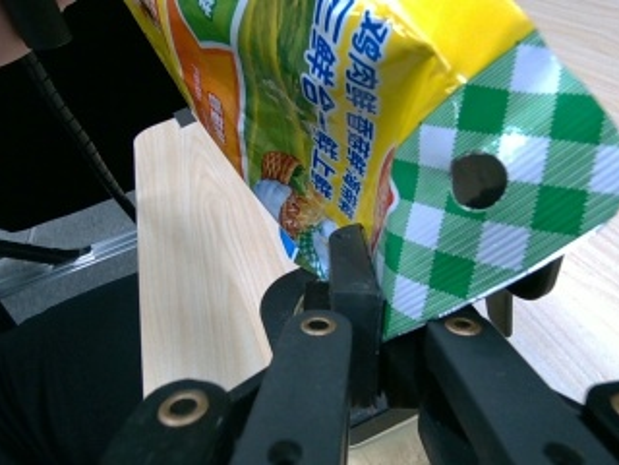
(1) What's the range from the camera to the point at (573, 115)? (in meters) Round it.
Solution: It's roughly 0.06 meters from the lens.
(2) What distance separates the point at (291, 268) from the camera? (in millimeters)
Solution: 299 millimeters, roughly.
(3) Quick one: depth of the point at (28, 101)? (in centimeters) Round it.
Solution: It's roughly 112 centimeters from the lens.
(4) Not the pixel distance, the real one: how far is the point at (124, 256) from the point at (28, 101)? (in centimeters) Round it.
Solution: approx 50 centimeters
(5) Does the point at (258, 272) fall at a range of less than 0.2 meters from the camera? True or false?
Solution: False.
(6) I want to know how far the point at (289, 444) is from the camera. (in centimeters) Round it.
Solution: I'd say 5 centimeters.
